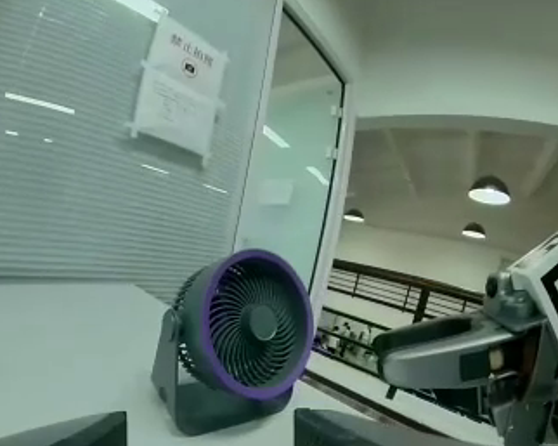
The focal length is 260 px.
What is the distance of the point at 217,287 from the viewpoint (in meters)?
0.234

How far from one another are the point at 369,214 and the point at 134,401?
14.876 feet

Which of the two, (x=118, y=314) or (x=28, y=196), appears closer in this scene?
(x=118, y=314)

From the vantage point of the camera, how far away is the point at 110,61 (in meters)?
0.699

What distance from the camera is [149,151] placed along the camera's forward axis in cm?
84.3

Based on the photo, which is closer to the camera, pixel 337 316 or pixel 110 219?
pixel 110 219

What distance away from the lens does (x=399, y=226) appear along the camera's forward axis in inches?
165.50

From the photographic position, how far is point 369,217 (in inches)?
173.72

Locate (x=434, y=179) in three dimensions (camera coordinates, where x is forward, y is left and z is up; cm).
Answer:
(389.1, -230.4, 70.8)

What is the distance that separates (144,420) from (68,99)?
0.854 metres

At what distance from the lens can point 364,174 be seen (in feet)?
13.740

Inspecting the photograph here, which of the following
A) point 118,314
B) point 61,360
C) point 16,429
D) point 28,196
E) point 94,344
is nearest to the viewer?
point 16,429

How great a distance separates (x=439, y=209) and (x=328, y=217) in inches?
111.80

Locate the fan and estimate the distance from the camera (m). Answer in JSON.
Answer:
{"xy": [240, 335], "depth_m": 0.236}

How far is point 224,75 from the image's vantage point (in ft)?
3.621

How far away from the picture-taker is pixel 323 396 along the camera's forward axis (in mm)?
346

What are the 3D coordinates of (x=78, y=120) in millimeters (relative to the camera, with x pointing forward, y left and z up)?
(637, 562, 340)

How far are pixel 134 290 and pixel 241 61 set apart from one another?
1112 mm
